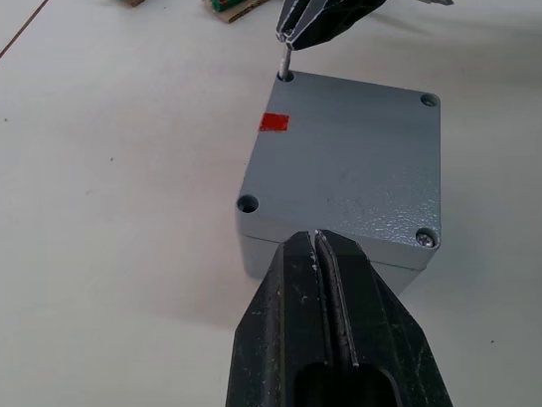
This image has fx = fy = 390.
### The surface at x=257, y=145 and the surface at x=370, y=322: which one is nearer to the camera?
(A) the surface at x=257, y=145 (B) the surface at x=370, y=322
(B)

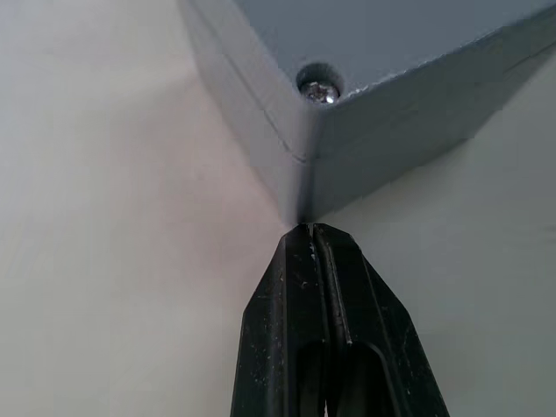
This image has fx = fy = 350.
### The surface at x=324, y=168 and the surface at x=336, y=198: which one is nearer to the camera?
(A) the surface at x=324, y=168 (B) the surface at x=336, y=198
(A)

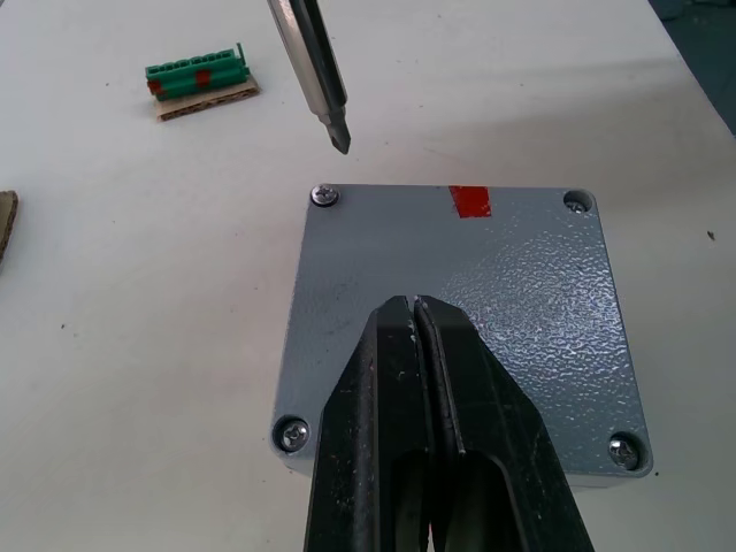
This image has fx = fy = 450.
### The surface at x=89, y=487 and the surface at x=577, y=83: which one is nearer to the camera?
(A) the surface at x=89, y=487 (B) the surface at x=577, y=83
(A)

